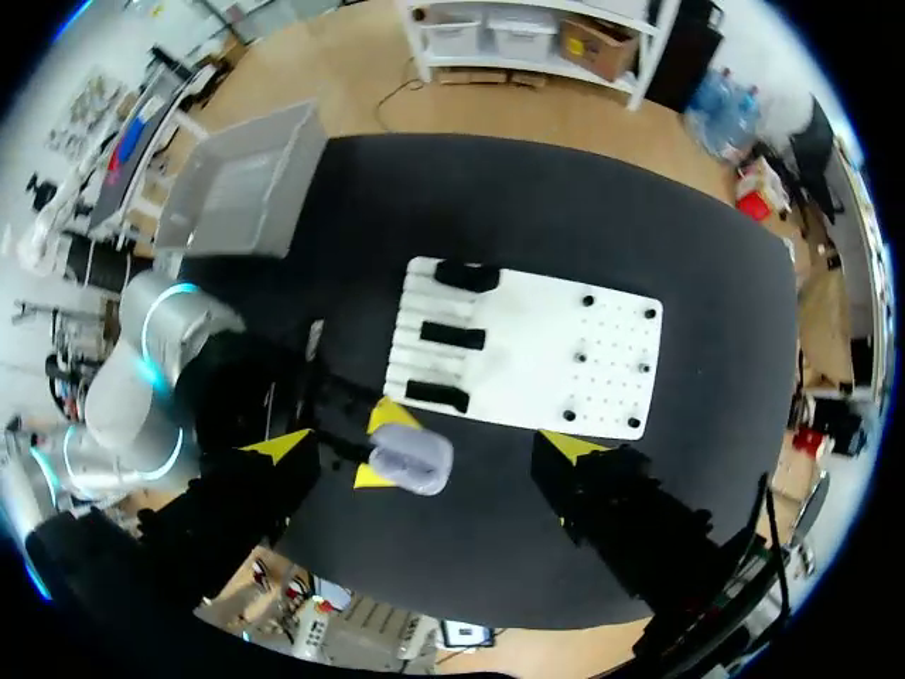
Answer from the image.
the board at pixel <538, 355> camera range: 11.5 inches.
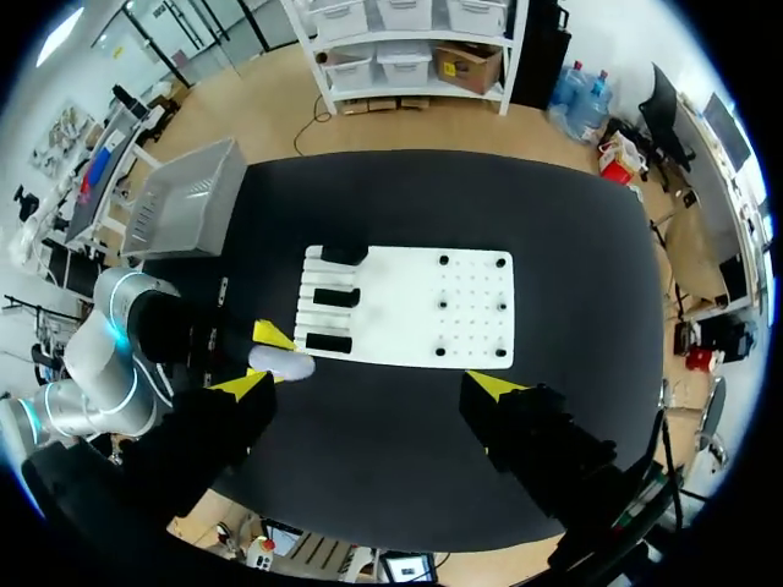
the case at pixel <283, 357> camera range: 7.5 inches.
